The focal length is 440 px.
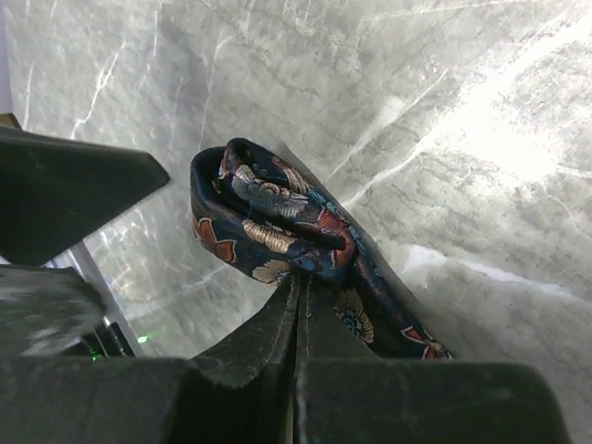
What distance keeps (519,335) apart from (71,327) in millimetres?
108

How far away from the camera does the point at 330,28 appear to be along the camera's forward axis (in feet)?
0.419

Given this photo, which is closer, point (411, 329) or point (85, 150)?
point (411, 329)

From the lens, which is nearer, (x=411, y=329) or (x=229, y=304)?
(x=411, y=329)

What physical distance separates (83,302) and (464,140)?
0.097 m

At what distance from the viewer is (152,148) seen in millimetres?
235

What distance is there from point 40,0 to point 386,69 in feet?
0.958

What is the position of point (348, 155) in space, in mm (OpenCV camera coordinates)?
(16, -21, 135)

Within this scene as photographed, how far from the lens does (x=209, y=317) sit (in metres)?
0.238

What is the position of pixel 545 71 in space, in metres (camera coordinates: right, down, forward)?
(0.053, -0.032, 0.089)

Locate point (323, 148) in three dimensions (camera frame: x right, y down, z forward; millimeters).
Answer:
(9, -24, 143)

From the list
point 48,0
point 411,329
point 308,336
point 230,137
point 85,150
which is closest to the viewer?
point 308,336

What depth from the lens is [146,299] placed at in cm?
30.7

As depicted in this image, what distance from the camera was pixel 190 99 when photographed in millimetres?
195

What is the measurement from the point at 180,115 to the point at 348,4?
0.108m

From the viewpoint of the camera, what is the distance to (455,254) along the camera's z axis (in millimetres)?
116

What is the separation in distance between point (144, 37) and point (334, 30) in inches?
4.81

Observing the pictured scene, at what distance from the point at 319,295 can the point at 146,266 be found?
0.647 feet

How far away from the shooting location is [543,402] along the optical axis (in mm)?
31

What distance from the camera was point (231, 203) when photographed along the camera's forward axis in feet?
0.461

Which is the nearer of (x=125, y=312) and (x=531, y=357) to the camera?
(x=531, y=357)

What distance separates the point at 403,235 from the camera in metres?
0.127

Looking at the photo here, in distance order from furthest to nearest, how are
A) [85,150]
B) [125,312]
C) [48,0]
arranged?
1. [125,312]
2. [48,0]
3. [85,150]
